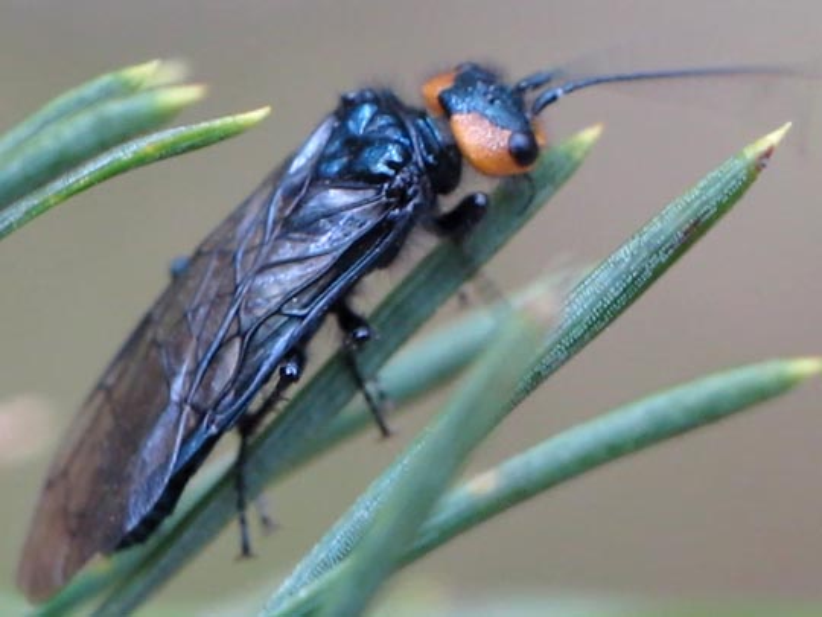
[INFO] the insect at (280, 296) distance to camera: 3.3 cm.
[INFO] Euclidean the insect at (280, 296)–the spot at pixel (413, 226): 0.3 cm.
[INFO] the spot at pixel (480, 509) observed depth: 2.5 cm.
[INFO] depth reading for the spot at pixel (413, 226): 3.5 cm.
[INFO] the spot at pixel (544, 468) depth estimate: 2.5 cm.
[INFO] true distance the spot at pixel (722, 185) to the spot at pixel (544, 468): 0.4 cm.
